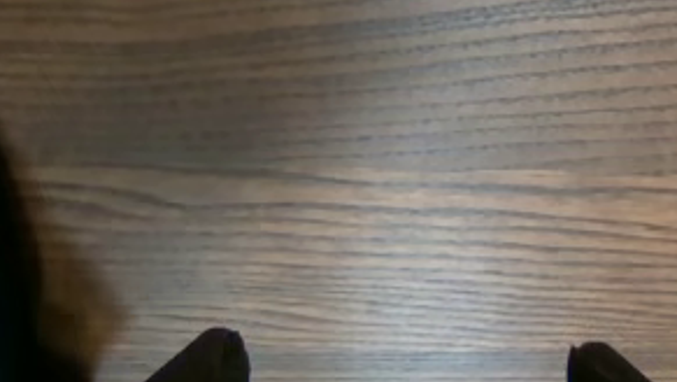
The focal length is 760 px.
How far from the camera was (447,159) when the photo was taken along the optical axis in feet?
0.80

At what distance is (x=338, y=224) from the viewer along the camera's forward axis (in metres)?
0.26

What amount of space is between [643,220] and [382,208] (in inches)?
3.58

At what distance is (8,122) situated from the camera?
23.7 centimetres

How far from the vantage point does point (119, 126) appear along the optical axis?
239 mm

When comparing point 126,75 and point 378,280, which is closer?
point 126,75

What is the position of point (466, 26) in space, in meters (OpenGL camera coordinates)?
(0.039, 0.050, -0.224)

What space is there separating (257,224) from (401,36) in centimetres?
7.9

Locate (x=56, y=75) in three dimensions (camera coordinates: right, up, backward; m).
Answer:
(-0.083, 0.035, -0.230)

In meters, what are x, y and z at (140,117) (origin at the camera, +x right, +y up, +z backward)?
(-0.060, 0.023, -0.237)

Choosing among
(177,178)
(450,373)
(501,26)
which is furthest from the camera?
(450,373)

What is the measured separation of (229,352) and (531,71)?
16.7 centimetres

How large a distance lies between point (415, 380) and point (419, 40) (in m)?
0.13

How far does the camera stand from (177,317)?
0.27 meters

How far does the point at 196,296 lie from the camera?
0.878 feet

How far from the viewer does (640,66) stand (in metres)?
0.23

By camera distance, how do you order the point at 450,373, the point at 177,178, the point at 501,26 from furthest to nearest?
the point at 450,373 > the point at 177,178 > the point at 501,26

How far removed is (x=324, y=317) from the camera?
0.894 ft

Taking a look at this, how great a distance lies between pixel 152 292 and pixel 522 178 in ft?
0.43

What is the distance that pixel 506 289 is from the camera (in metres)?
0.27

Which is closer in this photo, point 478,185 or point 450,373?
point 478,185

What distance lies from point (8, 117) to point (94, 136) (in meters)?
0.03
